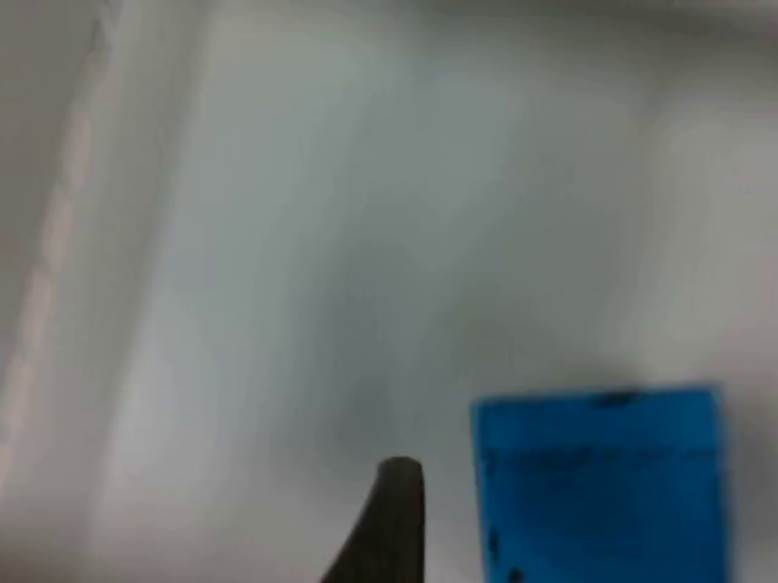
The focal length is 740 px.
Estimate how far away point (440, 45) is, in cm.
24.0
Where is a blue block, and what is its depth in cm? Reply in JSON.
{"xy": [599, 480], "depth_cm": 16.6}
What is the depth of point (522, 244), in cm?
23.1
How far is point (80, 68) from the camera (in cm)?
22.5
